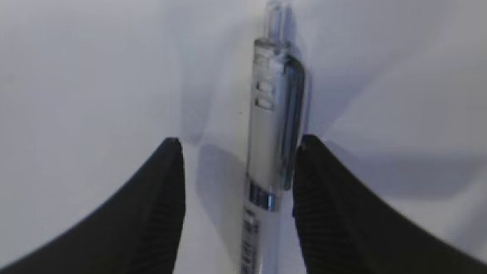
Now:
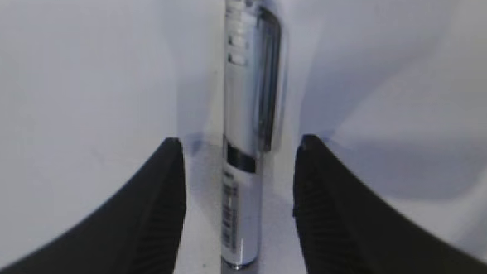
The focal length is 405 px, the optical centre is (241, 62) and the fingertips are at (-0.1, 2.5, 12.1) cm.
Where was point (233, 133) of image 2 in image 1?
[256, 172]
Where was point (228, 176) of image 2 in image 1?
[249, 214]
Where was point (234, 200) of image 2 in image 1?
[255, 237]
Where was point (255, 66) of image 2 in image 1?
[280, 110]
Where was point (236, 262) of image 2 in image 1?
out of view
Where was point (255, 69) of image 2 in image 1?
[280, 112]
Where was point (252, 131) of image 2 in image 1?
[274, 170]
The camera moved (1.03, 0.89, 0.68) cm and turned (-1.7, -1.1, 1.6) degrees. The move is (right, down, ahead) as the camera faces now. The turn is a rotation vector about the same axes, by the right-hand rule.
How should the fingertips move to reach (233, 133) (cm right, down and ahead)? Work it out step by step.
Match in image 1: (256, 172)
Lens distortion: small
Without the rotation = (256, 172) rotated by (1.7, 1.1, -1.6) degrees = (267, 159)
Parallax in x = 267 - 233 = 34 px
Pixels from centre = 267 - 241 = 26 px
Depth = (focal length · move right - pixels from centre · move ahead) / parallax = (405 · 1.03 - 26 · 0.68) / 34 = (417.15 - 17.68) / 34 = 399.47 / 34 = 11.7 cm
Right of the camera = (x - centre x) · depth / focal length = (233 - 241) · 11.7 / 405 = -0.2 cm
Down from the camera = (y - centre y) · depth / focal length = (133 - 62) · 11.7 / 405 = 2.1 cm
Offset = (right, down, depth) - fingertips = (-0.2, 2.1, 11.7) - (-0.1, 2.5, 12.1) = (-0.1, -0.4, -0.4) cm
If I closed now, would that point be between the fingertips? yes
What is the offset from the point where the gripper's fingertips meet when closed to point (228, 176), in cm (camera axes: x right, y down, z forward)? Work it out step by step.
Match in image 1: (249, 214)
Lens distortion: small
Without the rotation = (249, 214) rotated by (1.7, 1.1, -1.6) degrees = (261, 200)
Parallax in x = 261 - 228 = 33 px
Pixels from centre = 261 - 241 = 20 px
Depth = (focal length · move right - pixels from centre · move ahead) / parallax = (405 · 1.03 - 20 · 0.68) / 33 = (417.15 - 13.6) / 33 = 403.55 / 33 = 12.2 cm
Right of the camera = (x - centre x) · depth / focal length = (228 - 241) · 12.2 / 405 = -0.4 cm
Down from the camera = (y - centre y) · depth / focal length = (176 - 62) · 12.2 / 405 = 3.4 cm
Offset = (right, down, depth) - fingertips = (-0.4, 3.4, 12.2) - (-0.1, 2.5, 12.1) = (-0.3, 0.9, 0.1) cm
If I closed now, would that point be between the fingertips? yes
